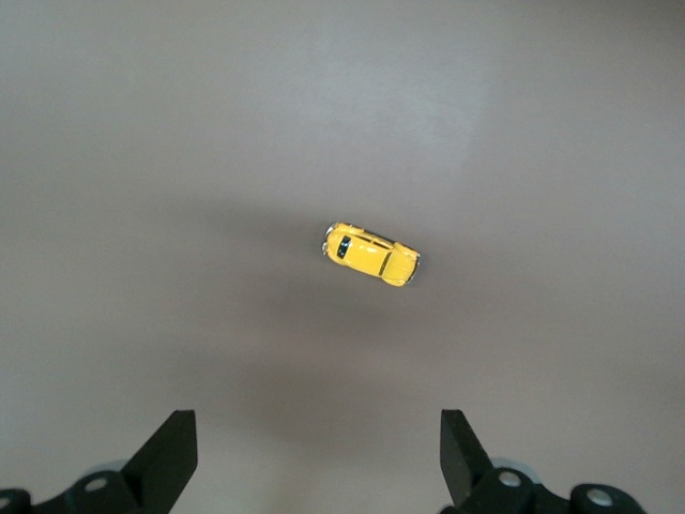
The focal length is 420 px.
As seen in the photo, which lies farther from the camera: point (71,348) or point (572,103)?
point (71,348)
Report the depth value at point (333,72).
0.445m
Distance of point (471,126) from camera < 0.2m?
no
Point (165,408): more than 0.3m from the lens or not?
yes
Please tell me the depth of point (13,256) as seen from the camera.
0.504m
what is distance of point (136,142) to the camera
0.468m
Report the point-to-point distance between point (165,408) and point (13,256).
0.267m
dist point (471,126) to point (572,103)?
0.110m
